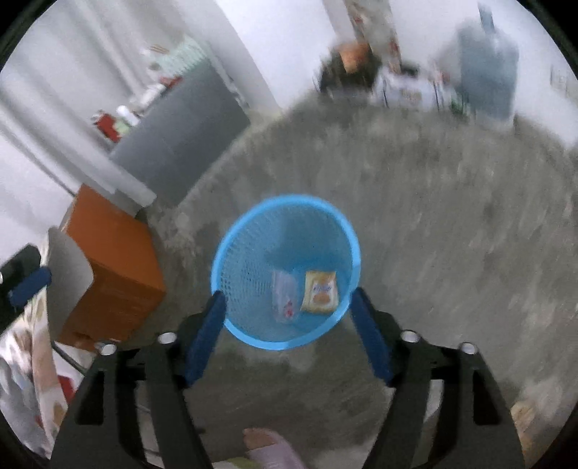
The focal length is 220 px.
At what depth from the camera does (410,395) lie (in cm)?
4.6

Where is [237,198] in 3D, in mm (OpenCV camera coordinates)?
(-177, -144, 774)

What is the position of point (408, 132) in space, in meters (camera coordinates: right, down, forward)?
(0.419, -0.364, 0.617)

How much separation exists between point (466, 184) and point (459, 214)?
112mm

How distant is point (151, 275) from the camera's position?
70.5 centimetres

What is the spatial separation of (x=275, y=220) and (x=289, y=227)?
0.033 meters

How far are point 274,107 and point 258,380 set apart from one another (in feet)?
3.607

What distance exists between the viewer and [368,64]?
0.581 meters

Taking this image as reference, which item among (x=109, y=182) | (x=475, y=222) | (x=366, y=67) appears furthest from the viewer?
(x=109, y=182)

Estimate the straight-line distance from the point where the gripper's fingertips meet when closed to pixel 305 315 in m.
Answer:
0.364

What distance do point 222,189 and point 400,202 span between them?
0.643 metres

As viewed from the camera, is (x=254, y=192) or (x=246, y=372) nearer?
(x=246, y=372)

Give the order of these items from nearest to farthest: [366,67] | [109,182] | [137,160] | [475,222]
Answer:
[475,222], [366,67], [137,160], [109,182]

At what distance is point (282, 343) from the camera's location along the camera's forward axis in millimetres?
280

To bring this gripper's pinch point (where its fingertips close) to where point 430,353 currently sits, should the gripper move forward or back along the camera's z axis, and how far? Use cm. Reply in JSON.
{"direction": "back", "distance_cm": 6.5}

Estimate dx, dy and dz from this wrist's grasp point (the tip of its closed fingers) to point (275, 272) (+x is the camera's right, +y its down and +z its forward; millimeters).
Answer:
(-27, 40, 369)

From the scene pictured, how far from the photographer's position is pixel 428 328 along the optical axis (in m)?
0.372

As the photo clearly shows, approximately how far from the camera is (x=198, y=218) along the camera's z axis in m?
0.819

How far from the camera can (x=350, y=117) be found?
29.76 inches

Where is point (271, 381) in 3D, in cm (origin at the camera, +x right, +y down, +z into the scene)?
(-3.7, 34.0, 45.0)

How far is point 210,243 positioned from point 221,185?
264 millimetres

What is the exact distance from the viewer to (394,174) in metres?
0.570

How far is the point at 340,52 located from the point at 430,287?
0.897 m

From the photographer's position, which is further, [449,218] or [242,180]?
[242,180]

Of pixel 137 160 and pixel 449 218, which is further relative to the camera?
pixel 137 160

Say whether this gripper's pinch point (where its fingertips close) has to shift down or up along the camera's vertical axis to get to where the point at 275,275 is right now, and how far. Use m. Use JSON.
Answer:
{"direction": "down", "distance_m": 0.047}

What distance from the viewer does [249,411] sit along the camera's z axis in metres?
0.426
